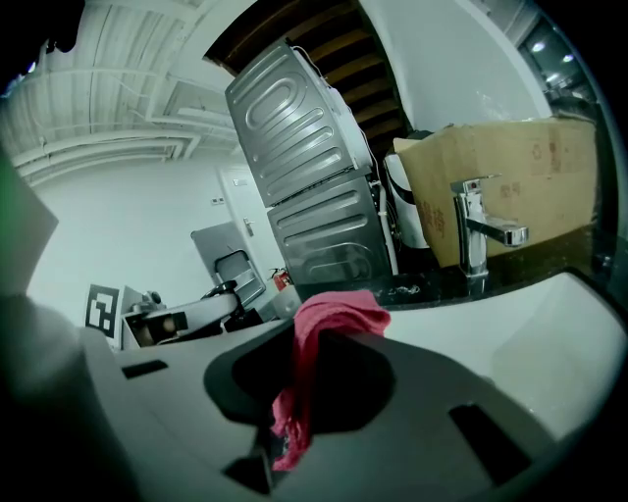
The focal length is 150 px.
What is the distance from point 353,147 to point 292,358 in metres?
0.63

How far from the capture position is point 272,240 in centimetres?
266.6

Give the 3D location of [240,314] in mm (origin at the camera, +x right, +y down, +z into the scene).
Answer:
(-81, 80, 168)

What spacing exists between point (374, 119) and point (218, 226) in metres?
2.33

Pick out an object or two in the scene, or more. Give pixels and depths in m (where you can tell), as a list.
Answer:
- tap (472, 230)
- pink cloth (329, 315): 0.094 m

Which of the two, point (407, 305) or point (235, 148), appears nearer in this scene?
point (407, 305)

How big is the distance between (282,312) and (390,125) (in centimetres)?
226.2

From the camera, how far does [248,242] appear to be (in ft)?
7.43

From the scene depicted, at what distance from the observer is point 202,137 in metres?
1.52

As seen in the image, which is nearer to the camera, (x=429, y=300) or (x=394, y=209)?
(x=429, y=300)

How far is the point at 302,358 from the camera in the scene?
0.273ft

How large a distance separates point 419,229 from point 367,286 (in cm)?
94.4

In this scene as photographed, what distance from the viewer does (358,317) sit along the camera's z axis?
0.09 metres

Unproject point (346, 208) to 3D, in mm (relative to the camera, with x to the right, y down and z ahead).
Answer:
(157, -160, 548)

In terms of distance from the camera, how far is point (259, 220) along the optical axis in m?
2.52

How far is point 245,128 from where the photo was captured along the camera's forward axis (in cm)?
60.3

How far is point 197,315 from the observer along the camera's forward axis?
0.12 meters

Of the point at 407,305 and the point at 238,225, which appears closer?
the point at 407,305
